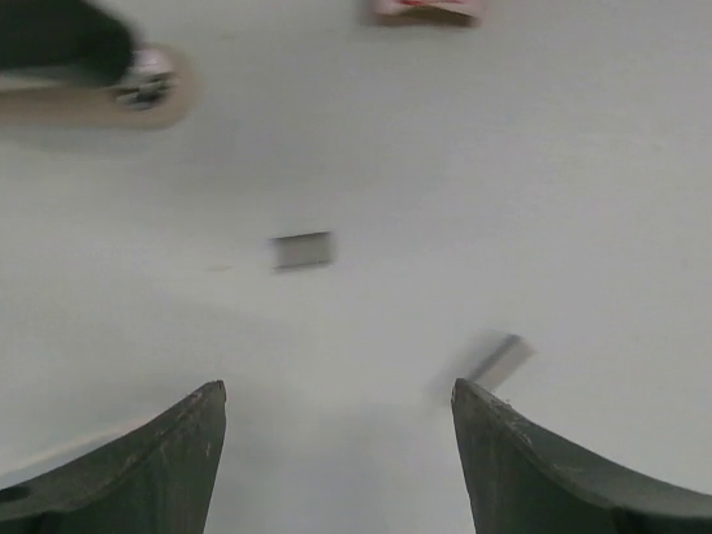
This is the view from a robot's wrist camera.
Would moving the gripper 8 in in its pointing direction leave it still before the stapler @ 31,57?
No.
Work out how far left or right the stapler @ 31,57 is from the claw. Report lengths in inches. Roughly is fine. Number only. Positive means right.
-5
